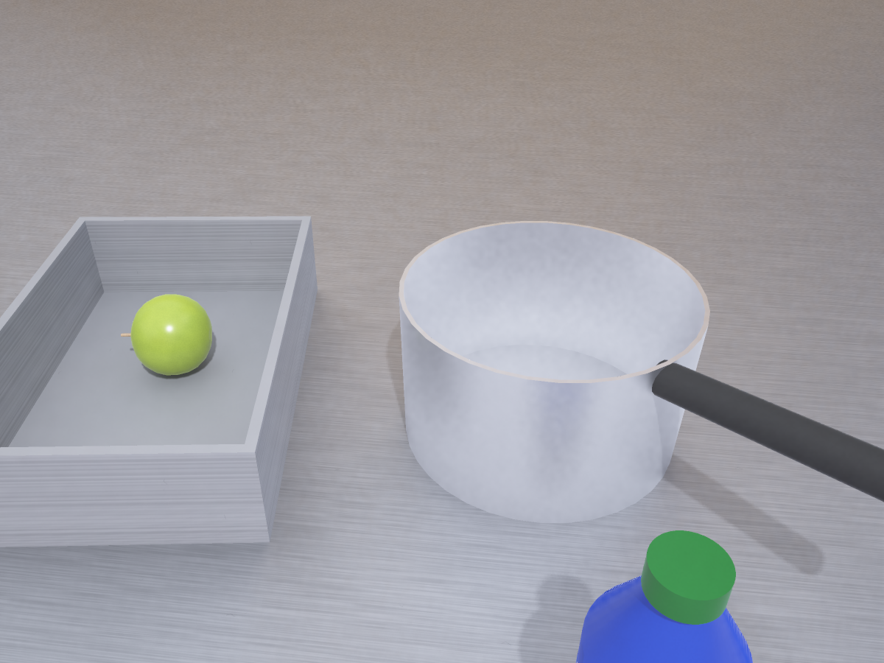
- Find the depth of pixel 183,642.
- Depth: 42.4 cm.
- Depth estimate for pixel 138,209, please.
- About 86.5 cm from the camera.
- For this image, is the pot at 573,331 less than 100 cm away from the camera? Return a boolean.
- true
